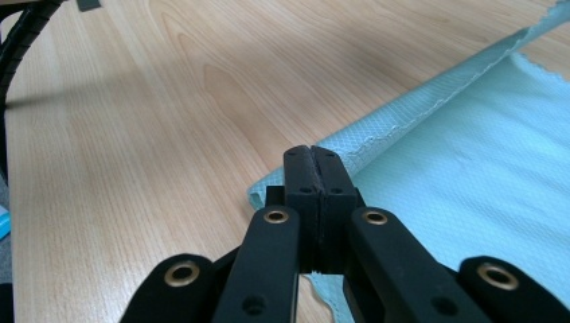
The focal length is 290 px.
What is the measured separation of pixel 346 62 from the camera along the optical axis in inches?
9.28

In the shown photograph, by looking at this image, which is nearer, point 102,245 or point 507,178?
point 102,245

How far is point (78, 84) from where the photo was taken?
0.724 ft

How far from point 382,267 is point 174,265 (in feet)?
0.138

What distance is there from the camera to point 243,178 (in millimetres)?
165

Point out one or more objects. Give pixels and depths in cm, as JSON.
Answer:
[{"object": "cloth", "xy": [485, 135], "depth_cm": 18.5}]

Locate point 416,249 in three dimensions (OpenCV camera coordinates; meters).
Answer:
(0.027, 0.018, 0.061)

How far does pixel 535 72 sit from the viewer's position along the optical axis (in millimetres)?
226

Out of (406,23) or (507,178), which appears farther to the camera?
(406,23)

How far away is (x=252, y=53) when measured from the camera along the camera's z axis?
0.803ft

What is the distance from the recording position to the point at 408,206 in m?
0.151

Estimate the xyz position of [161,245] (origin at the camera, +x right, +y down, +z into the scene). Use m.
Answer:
(-0.059, 0.041, 0.140)

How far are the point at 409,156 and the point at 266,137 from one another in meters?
0.087

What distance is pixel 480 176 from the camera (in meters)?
0.165

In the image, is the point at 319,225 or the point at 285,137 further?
the point at 285,137

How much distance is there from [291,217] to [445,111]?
0.173 meters

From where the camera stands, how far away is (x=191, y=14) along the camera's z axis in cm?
29.0

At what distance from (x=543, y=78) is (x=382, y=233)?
24.7 cm
